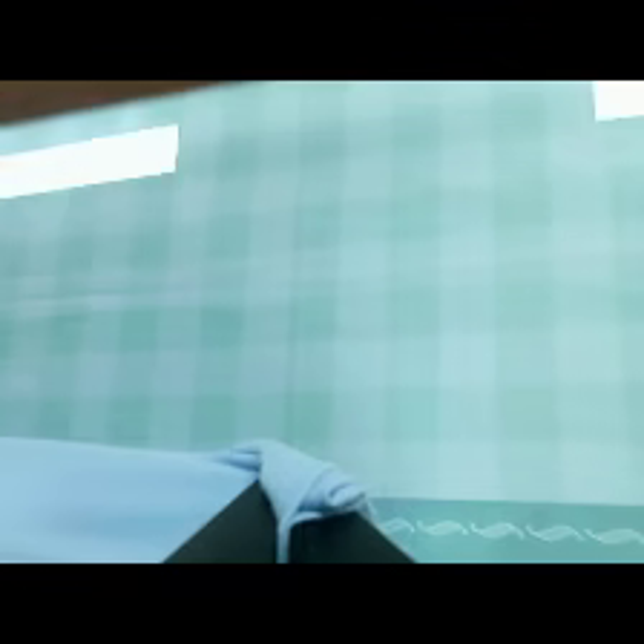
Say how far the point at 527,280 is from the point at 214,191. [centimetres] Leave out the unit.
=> 27.4
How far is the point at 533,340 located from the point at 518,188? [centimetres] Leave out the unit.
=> 12.0
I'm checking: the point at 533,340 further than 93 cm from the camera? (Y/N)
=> N
